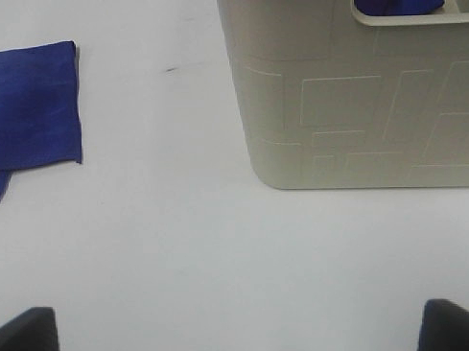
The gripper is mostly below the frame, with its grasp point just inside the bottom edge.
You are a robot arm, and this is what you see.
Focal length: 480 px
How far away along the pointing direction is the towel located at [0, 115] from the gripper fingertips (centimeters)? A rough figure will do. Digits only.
37
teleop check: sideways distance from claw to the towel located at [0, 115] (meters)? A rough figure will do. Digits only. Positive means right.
-0.22
